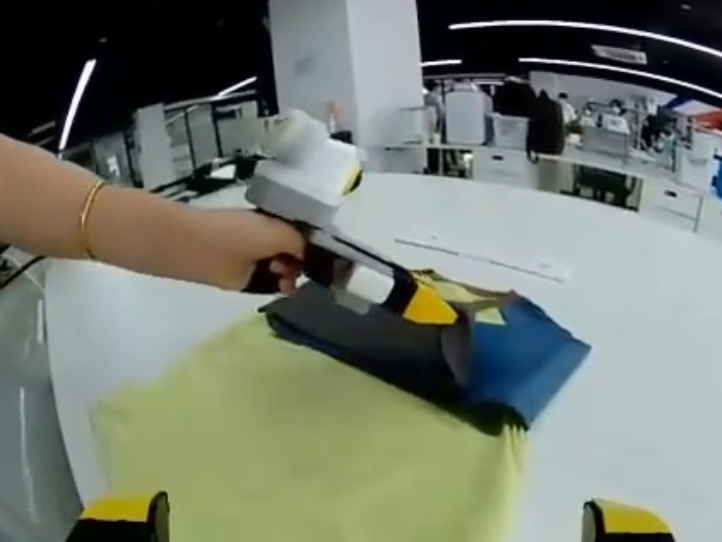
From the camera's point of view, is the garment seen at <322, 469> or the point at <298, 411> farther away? the point at <298, 411>
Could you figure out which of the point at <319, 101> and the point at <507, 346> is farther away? the point at <319, 101>
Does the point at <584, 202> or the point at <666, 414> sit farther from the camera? the point at <584, 202>
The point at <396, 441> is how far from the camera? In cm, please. 24.0 cm
